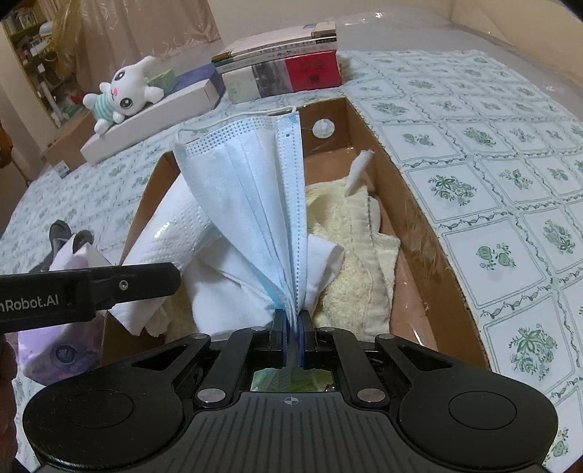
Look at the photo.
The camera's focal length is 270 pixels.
distant one of the stacked books near (284, 69), point (73, 285):
stacked books near (284, 69)
point (493, 351) camera distance (centimetres):
15
depth to the cardboard box near (419, 218) (centimetres):
15
point (353, 134) depth (centimetres):
27
point (199, 237)/point (480, 117) farther from lens:
point (480, 117)
estimated depth of point (435, 190) (centimetres):
24
